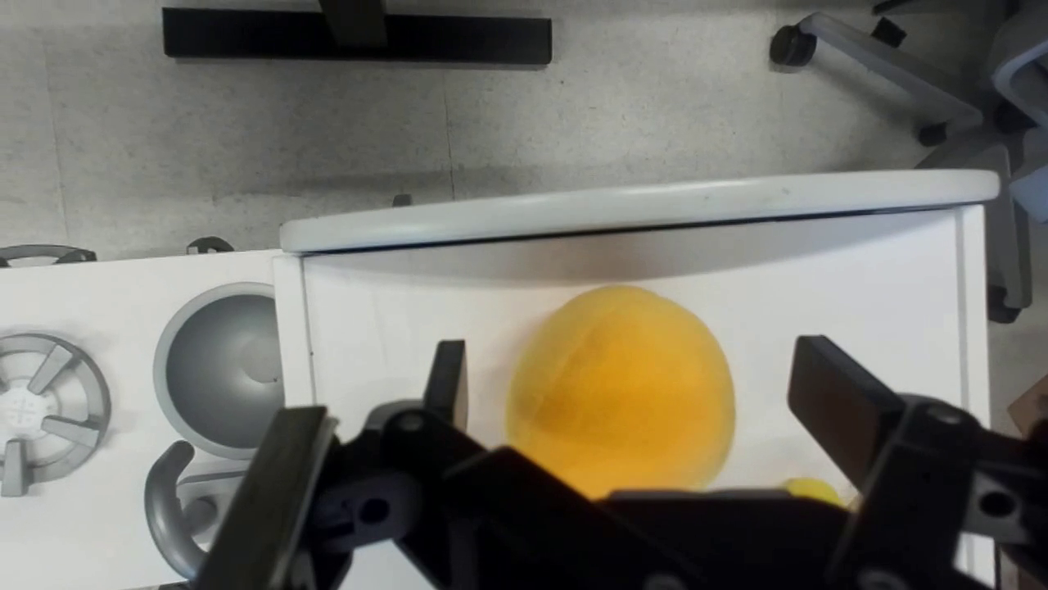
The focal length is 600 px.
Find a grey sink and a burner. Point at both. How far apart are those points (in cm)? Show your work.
Grey sink: at (222, 369), depth ~ 58.1 cm
Burner: at (72, 428), depth ~ 51.5 cm
Gap in the image plane ~ 10.4 cm
Depth gap = 58.1 - 51.5 = 6.6 cm
Distance = sqrt(gap in the image plane**2 + depth gap**2) = sqrt(10.4**2 + 6.6**2) = 12.3 cm
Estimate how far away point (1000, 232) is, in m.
1.08
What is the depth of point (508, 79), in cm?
101.0
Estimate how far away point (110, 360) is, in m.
0.54
